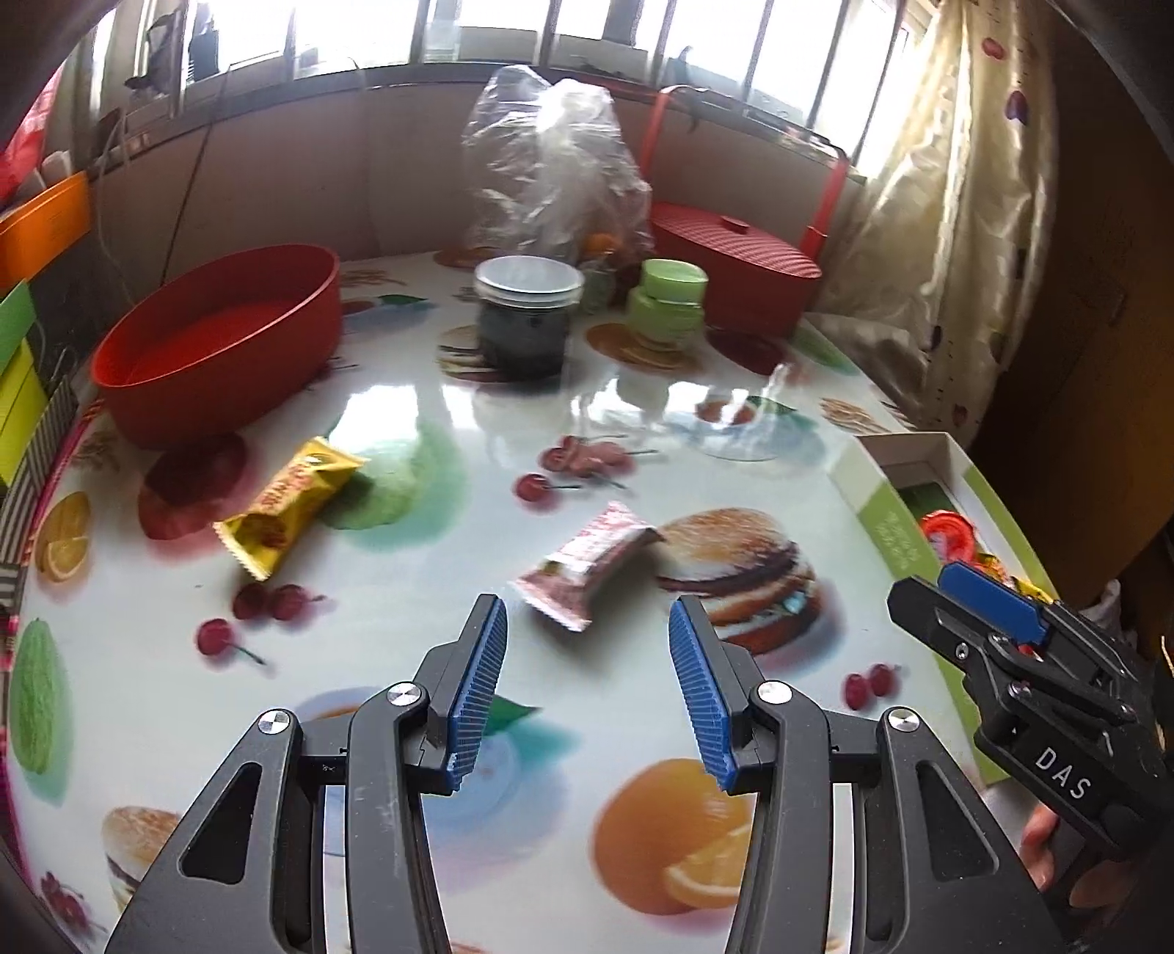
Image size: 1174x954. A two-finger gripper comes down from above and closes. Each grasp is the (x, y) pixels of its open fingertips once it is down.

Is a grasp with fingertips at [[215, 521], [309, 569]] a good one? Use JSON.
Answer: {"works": true}

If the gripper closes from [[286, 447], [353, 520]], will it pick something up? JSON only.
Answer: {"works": true}

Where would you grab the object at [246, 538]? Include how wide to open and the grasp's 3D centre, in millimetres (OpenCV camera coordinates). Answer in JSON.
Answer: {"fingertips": [[266, 484], [338, 531]], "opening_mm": 58, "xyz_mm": [-139, 6, 190]}

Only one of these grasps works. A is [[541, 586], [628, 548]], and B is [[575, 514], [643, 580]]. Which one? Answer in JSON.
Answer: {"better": "B", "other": "too_narrow"}

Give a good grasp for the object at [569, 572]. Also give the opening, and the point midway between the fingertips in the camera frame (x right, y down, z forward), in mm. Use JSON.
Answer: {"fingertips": [[547, 536], [627, 597]], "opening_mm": 46, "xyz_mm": [2, 33, 199]}

